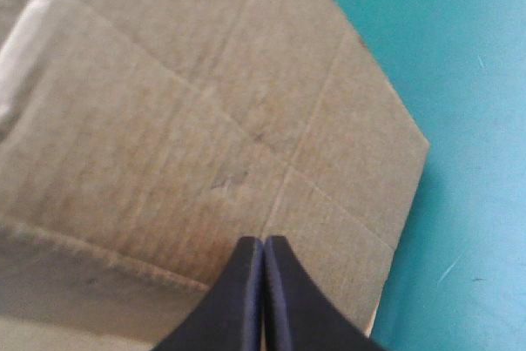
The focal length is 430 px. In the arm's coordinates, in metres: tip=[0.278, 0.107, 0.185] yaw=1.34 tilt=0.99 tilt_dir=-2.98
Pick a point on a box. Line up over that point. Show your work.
Box: at (195, 139)
Going straight down, the gripper lands at: (377, 325)
Offset right in the image ≈ -0.002 m
Offset up in the image ≈ 0.025 m
Image right, in the arm's axes = (cos(yaw), sin(yaw)) = (cos(1.34), sin(1.34)) = (0.229, 0.973)
Image up, in the arm's axes = (-sin(yaw), cos(yaw)) = (-0.973, 0.229)
Move = offset right × image right + offset up × image up = -0.002 × (0.229, 0.973) + 0.025 × (-0.973, 0.229) = (-0.025, 0.004) m
New position = tip + move = (0.278, 0.107) + (-0.025, 0.004) = (0.253, 0.111) m
Length of the move = √((-0.025)² + 0.004²) = 0.025 m
Lined up before moving (within 0.02 m)? 0.025 ≥ 0.02, so no
